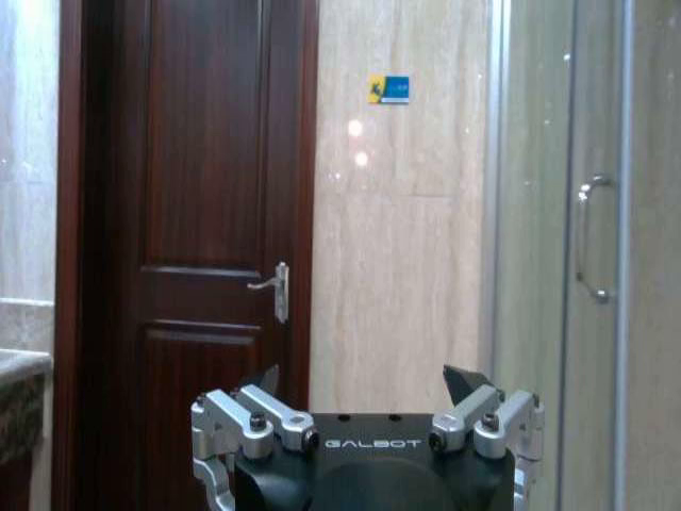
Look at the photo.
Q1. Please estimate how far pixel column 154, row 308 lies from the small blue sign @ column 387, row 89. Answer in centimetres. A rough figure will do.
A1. Best guess: 97 centimetres.

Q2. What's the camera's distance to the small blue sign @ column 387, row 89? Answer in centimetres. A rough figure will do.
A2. Maybe 107 centimetres.

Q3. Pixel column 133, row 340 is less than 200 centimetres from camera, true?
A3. yes

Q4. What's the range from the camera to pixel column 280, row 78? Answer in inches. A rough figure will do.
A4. Pixel column 280, row 78 sits about 46 inches away.

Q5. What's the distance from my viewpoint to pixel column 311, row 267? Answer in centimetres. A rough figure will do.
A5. Its depth is about 105 centimetres.

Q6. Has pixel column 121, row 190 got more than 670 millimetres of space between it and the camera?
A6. yes

